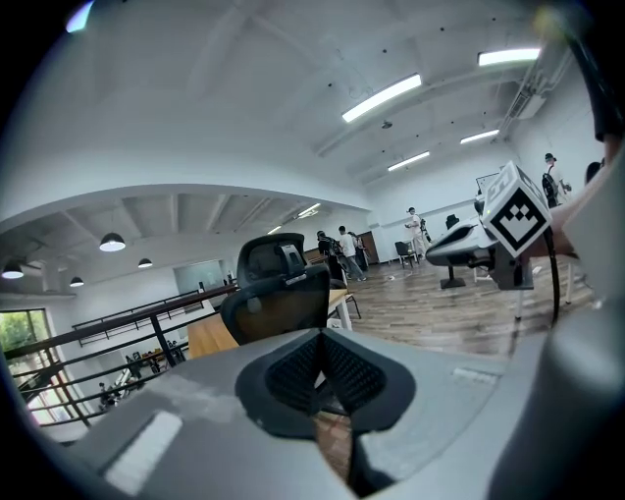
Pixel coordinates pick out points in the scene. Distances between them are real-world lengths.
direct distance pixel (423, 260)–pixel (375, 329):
3.46 m.
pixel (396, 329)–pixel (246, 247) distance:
1.79 m.
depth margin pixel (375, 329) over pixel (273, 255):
1.04 m.
